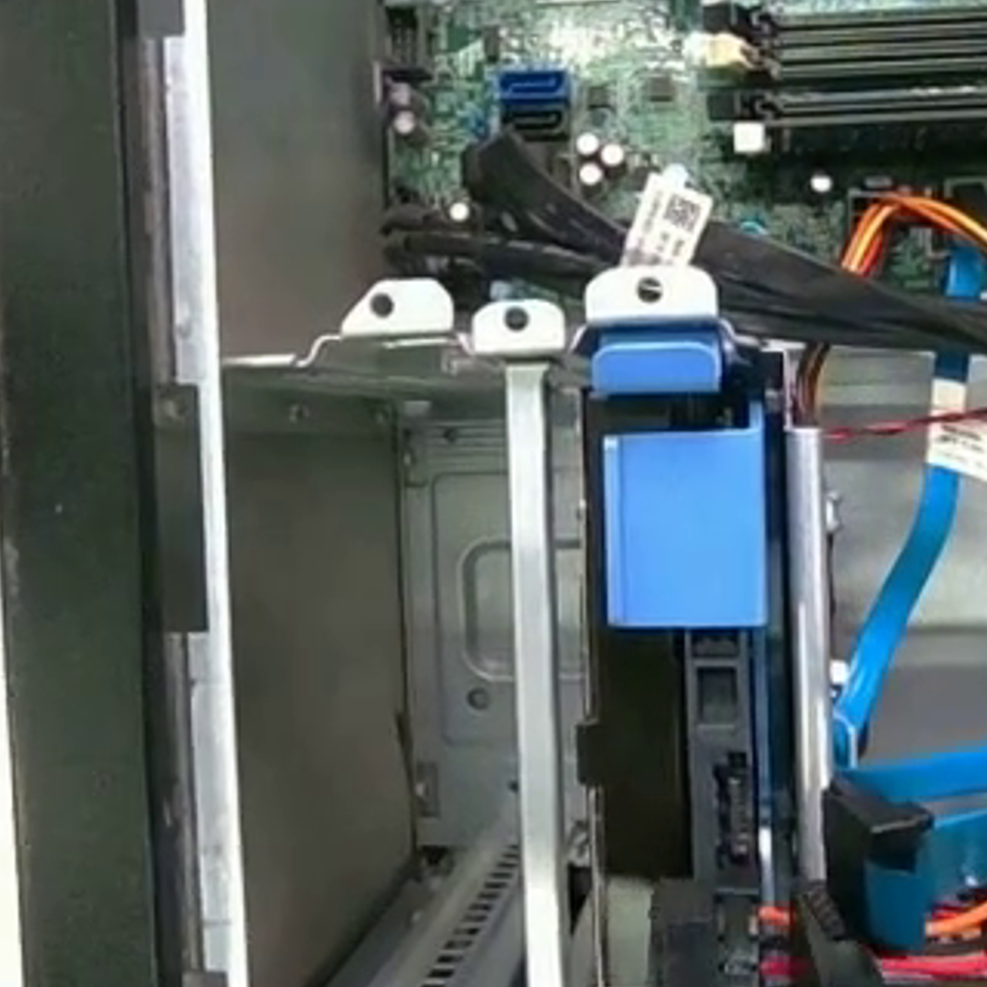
object width the blue block at <680, 488> (millimetres) ... 21
the blue block at <680, 488> range from camera (millimetres) ... 164
